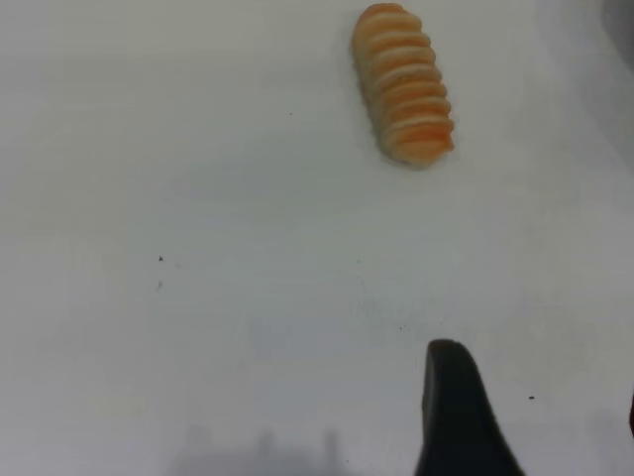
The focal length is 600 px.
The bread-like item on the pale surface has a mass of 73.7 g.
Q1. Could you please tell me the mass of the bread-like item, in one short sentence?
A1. The bread-like item has a mass of 73.7 g.

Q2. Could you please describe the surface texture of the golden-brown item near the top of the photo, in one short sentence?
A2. It has a row of raised ridges running across it.

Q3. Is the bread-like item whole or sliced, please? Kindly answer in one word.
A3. Whole

Q4. Depth check: which is nearer the camera, the spot at x=246, y=388 or the spot at x=95, y=67?
A4. spot at x=246, y=388

Q5. Tell me how far into the scene the bread near x=404, y=83 sits, measured from the camera. Give it in metres. Roughly is fine. Just the number.
A5. 0.49

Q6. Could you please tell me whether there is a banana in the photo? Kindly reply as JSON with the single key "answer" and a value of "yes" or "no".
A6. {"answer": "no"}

